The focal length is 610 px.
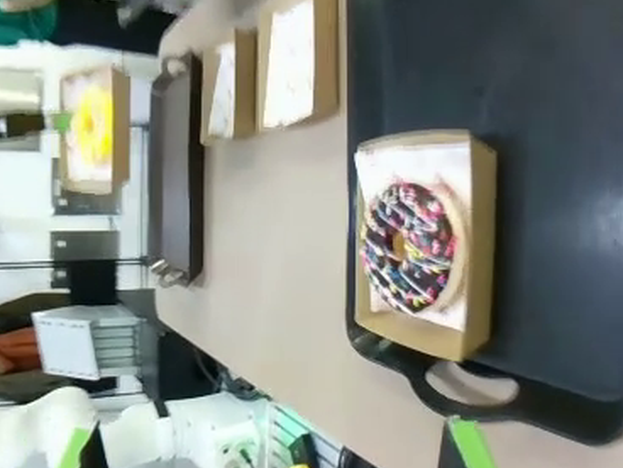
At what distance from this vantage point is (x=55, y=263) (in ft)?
13.842

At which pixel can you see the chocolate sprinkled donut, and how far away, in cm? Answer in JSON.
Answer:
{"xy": [412, 246], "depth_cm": 42.1}

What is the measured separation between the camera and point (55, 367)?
6.932 feet

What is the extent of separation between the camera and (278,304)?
71.7cm

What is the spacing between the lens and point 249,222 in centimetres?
79.3

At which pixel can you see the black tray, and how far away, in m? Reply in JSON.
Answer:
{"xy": [562, 68], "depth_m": 0.345}

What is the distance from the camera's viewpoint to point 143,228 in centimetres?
444.0

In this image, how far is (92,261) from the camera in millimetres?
2735

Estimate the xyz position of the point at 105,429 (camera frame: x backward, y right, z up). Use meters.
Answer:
(-0.987, -0.354, -0.339)

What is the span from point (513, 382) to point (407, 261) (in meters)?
0.111

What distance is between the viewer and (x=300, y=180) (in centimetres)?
66.8

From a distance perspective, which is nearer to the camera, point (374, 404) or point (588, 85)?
point (588, 85)

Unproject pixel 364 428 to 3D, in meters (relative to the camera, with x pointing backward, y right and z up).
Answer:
(-0.554, 0.052, -0.180)

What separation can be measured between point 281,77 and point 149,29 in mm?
2461

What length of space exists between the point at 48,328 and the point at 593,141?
2.138 meters

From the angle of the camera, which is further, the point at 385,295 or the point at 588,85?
the point at 385,295

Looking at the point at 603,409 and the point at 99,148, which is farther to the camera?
the point at 99,148

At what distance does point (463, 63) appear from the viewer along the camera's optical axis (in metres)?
0.425

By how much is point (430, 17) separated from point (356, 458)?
0.593 metres
